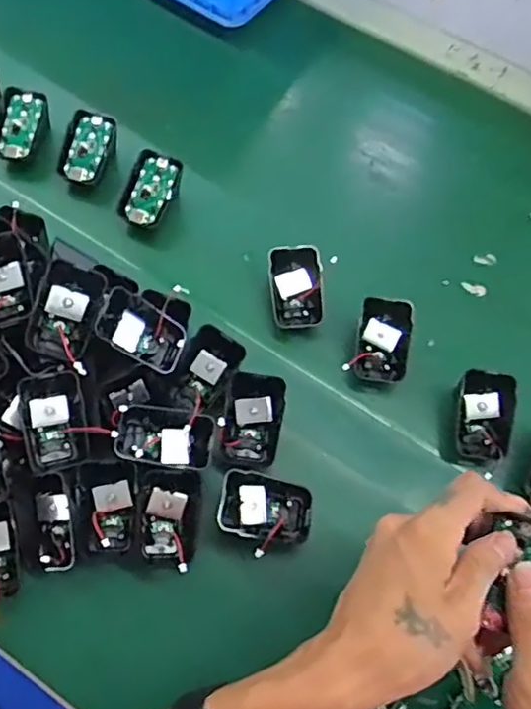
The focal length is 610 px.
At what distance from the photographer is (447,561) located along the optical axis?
32.0cm

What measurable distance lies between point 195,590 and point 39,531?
123mm

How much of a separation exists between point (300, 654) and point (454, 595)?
0.086 m

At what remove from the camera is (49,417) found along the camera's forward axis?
44.3cm

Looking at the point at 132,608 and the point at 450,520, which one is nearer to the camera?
the point at 450,520

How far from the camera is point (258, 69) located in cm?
71.7

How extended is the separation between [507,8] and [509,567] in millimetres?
744

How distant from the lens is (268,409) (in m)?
0.478

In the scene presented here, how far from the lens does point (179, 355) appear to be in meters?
0.474

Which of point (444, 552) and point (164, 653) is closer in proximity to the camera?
point (444, 552)

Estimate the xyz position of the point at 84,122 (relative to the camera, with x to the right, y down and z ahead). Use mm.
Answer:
(-172, -219, 571)

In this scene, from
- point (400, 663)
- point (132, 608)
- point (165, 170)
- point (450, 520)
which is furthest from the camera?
point (165, 170)

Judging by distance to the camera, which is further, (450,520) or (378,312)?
(378,312)

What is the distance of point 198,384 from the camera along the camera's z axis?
0.487 m

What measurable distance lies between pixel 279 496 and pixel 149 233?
28.1cm

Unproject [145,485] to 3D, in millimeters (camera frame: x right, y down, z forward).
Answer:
(-88, 96, 440)

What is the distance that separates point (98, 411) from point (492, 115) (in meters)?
0.531

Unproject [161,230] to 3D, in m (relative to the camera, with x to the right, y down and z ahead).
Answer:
(-0.100, -0.119, 0.581)

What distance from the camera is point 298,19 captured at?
2.396 feet

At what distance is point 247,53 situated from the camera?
2.312ft

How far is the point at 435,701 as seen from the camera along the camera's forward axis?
1.364 ft

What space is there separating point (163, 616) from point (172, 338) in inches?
8.21

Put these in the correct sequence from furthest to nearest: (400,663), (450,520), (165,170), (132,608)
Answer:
(165,170), (132,608), (450,520), (400,663)
